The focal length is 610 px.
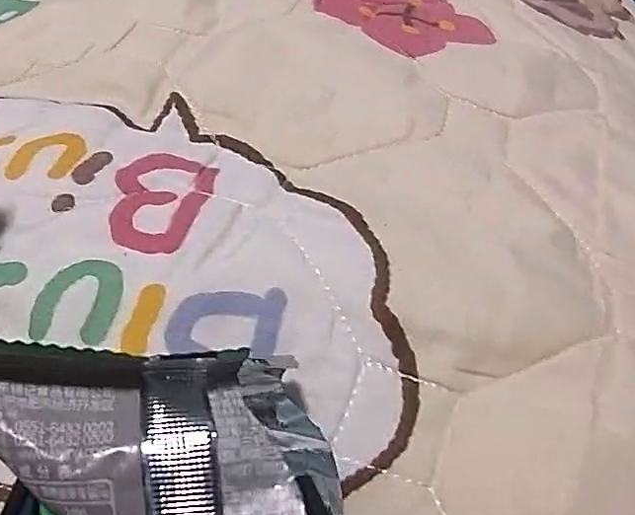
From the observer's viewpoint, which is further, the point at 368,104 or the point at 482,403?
the point at 368,104

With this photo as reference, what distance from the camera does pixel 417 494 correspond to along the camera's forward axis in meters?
0.131

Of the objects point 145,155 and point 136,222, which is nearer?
point 136,222

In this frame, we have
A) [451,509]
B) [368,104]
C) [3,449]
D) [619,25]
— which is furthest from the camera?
[619,25]

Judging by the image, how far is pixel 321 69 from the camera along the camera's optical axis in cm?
24.1

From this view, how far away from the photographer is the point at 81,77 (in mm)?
225

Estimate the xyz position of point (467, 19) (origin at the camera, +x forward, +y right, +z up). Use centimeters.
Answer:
(28.8, 8.1, 12.1)

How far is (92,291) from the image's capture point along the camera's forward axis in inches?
6.12

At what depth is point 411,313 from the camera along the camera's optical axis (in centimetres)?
16.5

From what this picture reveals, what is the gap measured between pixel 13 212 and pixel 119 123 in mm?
55

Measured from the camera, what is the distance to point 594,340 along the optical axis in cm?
16.8

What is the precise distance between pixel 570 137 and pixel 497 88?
0.038 meters

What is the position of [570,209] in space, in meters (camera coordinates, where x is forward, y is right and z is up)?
(0.207, 0.093, 0.019)

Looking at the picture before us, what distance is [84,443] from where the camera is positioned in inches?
3.57

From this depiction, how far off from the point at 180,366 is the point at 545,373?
10.3 cm

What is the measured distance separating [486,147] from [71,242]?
0.151 meters

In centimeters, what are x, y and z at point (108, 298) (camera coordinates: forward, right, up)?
(15.5, -5.6, -1.1)

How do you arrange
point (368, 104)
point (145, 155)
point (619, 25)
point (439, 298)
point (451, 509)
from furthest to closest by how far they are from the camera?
point (619, 25) > point (368, 104) > point (145, 155) > point (439, 298) > point (451, 509)

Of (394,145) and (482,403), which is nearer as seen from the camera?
(482,403)

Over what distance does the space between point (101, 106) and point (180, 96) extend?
3.0 cm

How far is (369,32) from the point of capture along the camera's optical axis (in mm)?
265

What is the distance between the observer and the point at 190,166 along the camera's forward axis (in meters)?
0.197

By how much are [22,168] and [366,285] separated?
11.8 centimetres
